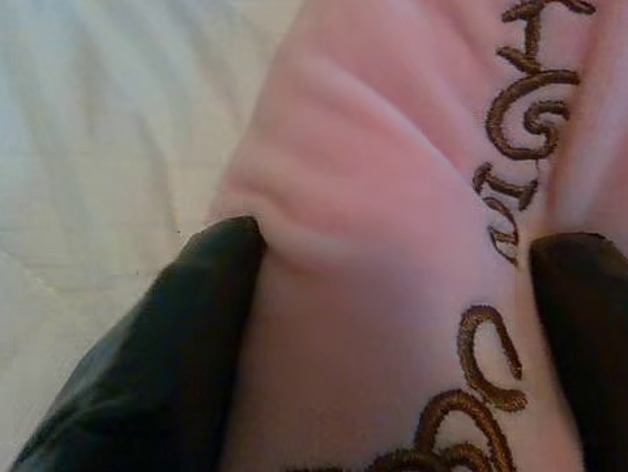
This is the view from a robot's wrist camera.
Please tell me the depth of point x=465, y=403 as seen from the camera. Answer in cm.
Answer:
7.1 centimetres or so.
Ranking point x=115, y=131 and point x=445, y=54 by distance from the camera, which comes out farther?
Answer:
Point x=115, y=131 is further.
I'm checking: point x=201, y=297 further than 3.7 centimetres from the camera?
Answer:
Yes.
Estimate the camera's range to point x=150, y=199. Answer in cm.
Answer:
12.3 centimetres, roughly.
how far between point x=115, y=131 and point x=201, y=297
Answer in cm.
Answer:
Somewhere around 7.6 centimetres.
Which one is closer up, point x=140, y=98 or point x=259, y=434?
Answer:
Point x=259, y=434 is closer.
